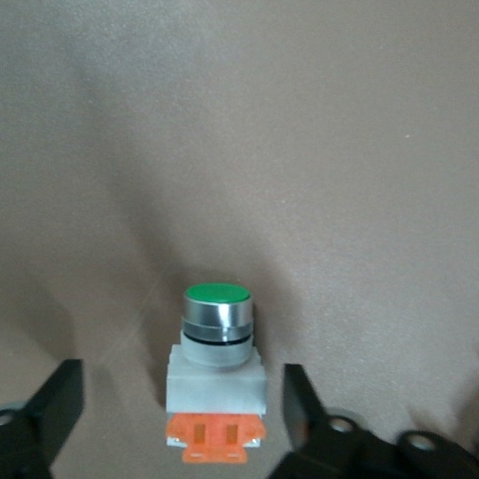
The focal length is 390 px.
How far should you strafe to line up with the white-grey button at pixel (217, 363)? Right by 1.4 cm.
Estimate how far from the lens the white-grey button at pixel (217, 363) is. 13.1 cm.
